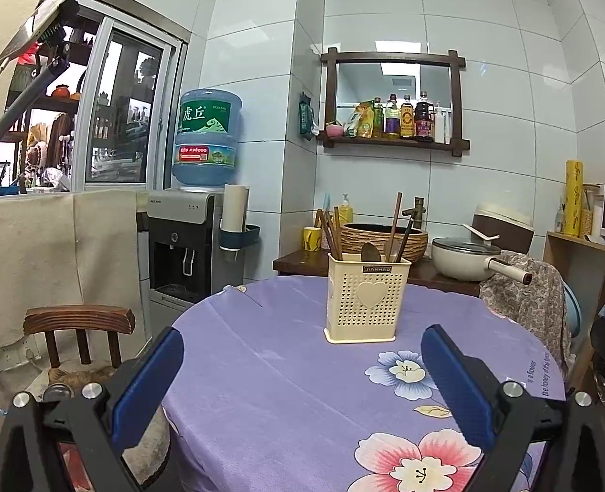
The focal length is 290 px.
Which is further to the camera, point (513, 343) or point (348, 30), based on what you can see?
point (348, 30)

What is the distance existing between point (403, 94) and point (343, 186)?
0.583 metres

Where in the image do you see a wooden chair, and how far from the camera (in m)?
(80,330), 0.464 m

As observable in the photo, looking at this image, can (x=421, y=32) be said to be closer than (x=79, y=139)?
No

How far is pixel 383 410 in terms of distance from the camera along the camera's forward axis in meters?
0.321

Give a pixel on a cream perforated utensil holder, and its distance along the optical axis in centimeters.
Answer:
(366,297), 49.4 centimeters

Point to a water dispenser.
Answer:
(188, 244)

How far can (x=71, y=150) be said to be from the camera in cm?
74.5

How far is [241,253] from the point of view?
1.214 m

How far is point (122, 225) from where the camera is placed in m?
0.970

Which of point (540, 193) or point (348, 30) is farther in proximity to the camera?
point (348, 30)

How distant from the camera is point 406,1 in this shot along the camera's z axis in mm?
1163

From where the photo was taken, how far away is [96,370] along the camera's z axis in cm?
45.6

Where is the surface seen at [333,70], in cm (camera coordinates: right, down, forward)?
(16.5, -93.5, 136.4)

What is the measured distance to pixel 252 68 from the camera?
112.7cm

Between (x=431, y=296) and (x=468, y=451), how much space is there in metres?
0.564

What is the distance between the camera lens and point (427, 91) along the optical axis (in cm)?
124.8

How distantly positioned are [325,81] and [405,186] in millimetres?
696

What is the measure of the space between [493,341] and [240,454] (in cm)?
49.1

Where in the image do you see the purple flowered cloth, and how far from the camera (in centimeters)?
(303, 391), 36.2 centimeters

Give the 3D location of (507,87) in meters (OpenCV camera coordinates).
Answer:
(1.063, -0.815, 1.079)
